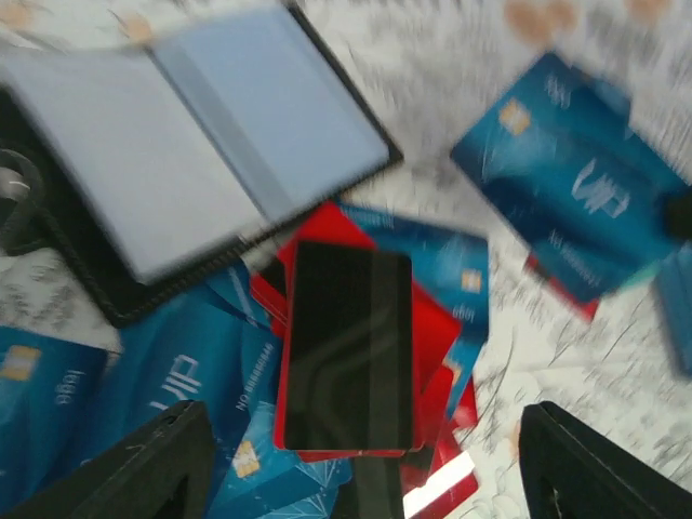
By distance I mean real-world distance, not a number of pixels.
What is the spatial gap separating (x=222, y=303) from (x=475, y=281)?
123mm

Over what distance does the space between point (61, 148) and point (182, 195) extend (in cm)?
4.4

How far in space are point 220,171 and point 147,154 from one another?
0.030 m

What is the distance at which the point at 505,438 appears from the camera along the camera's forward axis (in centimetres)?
22.2

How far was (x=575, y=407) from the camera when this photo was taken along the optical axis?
24.2 cm

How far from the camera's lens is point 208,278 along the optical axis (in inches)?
7.61

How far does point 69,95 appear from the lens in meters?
0.178

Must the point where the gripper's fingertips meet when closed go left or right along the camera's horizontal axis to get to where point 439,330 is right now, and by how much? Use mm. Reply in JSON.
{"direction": "right", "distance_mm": 39}

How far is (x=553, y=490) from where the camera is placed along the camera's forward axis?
0.079m

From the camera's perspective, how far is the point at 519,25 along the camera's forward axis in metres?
0.318

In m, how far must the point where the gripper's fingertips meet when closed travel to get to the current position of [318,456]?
0.097

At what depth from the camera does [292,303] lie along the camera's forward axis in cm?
19.5

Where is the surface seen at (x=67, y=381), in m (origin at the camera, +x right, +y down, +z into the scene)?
(-0.098, 0.043, 0.166)

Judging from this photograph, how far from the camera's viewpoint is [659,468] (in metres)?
0.250

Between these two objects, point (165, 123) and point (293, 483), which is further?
point (165, 123)

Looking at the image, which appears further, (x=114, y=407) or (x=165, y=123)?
(x=165, y=123)

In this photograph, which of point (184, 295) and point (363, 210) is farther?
point (363, 210)

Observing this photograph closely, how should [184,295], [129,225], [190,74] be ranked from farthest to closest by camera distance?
1. [190,74]
2. [184,295]
3. [129,225]

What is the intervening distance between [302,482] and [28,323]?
4.51 inches

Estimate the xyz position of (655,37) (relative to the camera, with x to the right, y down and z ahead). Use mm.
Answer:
(259, -186, 379)

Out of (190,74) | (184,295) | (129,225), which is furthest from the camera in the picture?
(190,74)

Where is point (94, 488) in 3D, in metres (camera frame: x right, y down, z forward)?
(-0.033, 0.030, 0.062)

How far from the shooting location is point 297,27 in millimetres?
243

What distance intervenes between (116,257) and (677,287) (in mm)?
322

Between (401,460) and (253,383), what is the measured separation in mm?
69

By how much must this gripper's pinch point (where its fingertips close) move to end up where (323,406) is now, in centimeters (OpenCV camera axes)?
(-1.3, 2.4, 9.1)

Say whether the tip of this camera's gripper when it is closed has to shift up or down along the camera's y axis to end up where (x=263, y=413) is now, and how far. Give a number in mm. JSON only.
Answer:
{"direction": "down", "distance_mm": 25}
